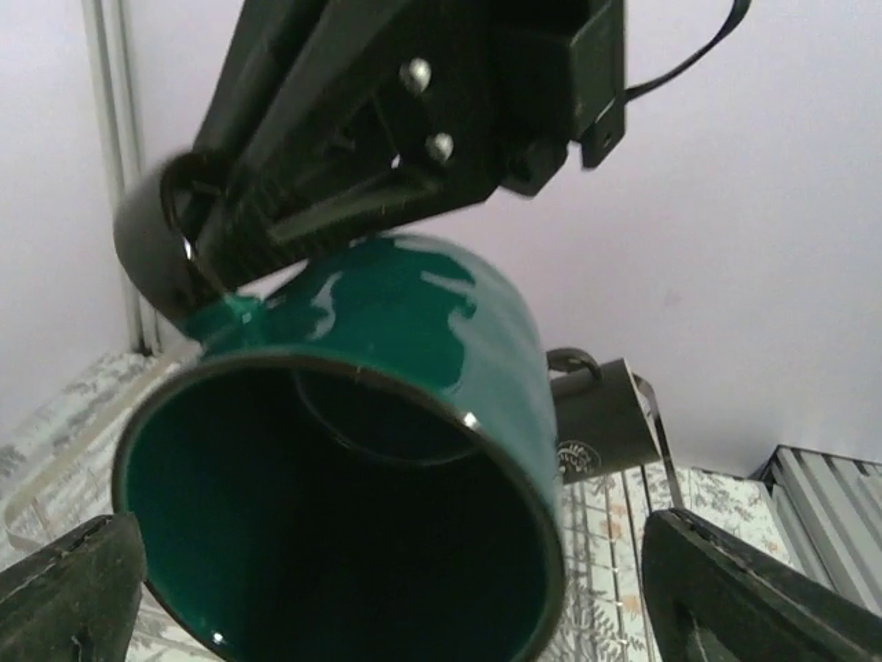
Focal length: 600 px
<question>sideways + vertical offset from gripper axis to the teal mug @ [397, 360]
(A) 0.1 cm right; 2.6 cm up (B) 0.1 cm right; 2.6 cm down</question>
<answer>A</answer>
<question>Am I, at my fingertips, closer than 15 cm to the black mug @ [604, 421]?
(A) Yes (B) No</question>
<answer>B</answer>
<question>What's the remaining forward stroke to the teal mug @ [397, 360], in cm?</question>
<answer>1.4 cm.</answer>
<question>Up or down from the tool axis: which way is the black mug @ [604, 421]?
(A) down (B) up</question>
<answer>A</answer>
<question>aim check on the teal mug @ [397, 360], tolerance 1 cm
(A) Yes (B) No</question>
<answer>B</answer>
